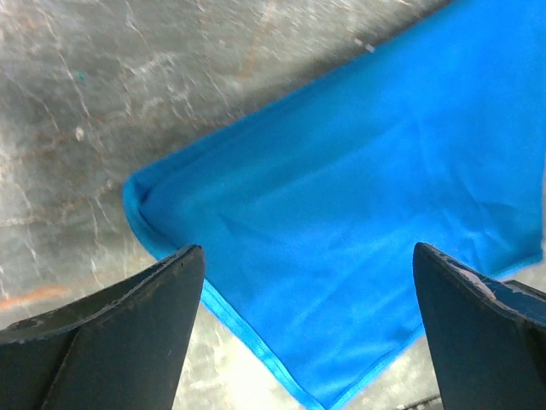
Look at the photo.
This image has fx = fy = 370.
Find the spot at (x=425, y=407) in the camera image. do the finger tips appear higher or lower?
The finger tips are higher in the camera image.

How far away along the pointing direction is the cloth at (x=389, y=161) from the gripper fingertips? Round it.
The cloth at (x=389, y=161) lies ahead of the gripper tips, along the gripper axis, by 0.06 metres.

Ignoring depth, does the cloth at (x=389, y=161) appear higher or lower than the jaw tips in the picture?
In the picture, the cloth at (x=389, y=161) appears higher than the jaw tips.

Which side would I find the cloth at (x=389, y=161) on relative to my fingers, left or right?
To grasp the cloth at (x=389, y=161), the jaws have to slide right.

